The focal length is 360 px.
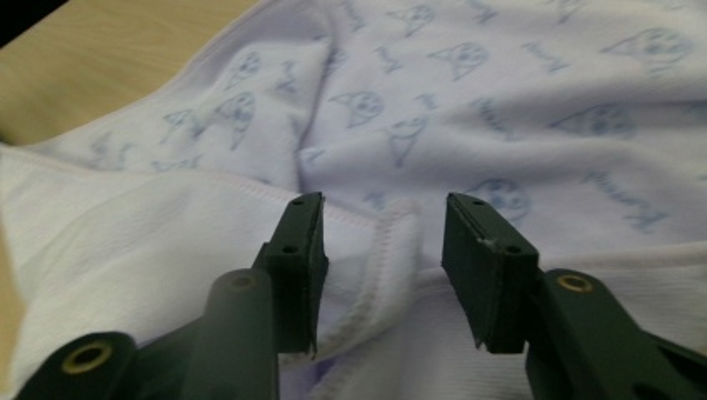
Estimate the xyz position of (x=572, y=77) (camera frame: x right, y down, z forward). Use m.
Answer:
(0.104, -0.058, 0.170)

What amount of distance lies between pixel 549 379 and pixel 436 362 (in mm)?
51

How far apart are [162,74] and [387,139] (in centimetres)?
22.4

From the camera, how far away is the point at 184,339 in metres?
0.062

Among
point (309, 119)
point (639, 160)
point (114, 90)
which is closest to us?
point (639, 160)

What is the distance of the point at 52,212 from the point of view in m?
0.214

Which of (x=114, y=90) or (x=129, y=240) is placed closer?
(x=129, y=240)

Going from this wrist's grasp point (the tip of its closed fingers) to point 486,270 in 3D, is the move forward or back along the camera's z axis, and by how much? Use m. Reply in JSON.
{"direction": "back", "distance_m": 0.038}

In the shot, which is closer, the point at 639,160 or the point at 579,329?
the point at 579,329

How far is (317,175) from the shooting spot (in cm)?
18.7

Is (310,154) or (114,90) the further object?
(114,90)

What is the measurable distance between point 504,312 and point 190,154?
205 mm

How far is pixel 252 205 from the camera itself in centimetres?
16.6

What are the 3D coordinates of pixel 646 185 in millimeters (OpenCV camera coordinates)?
(114, -5, 140)

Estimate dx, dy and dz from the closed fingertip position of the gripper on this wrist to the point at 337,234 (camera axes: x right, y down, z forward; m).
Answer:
(-0.015, 0.009, 0.046)

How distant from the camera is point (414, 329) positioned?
4.75 inches

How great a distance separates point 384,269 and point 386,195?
5.7 centimetres

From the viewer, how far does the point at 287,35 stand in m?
0.266

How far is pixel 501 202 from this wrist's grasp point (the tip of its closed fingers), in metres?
0.068

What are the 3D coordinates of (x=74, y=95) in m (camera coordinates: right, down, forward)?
(-0.251, -0.094, 0.324)

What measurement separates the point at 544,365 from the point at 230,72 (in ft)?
0.861

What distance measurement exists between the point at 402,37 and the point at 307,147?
0.099 meters

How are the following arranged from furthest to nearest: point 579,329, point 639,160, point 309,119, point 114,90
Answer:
point 114,90
point 309,119
point 639,160
point 579,329

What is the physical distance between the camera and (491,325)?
0.074 m

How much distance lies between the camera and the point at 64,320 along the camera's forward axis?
14.0cm

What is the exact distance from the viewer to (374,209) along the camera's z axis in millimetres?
175

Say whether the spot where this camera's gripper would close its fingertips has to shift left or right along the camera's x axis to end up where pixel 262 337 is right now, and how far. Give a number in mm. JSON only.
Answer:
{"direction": "left", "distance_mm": 23}
